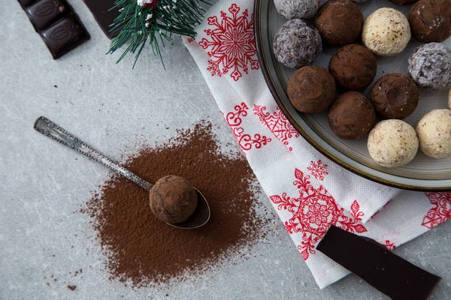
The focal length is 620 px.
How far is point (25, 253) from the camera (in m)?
0.44
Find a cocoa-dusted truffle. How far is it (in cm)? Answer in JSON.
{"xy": [311, 89], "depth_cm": 38.8}
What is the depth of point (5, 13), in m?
0.46
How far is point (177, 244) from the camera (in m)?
0.44
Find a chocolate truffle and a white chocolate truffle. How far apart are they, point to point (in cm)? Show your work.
Chocolate truffle: pixel (392, 143), depth ≈ 38.7 cm
White chocolate truffle: pixel (386, 32), depth ≈ 39.4 cm
Gap in the image plane ≈ 7.0 cm
Depth gap = 39.4 − 38.7 = 0.7 cm
Straight-line distance = √(gap in the image plane² + depth gap²) = √(7.0² + 0.7²) = 7.0 cm
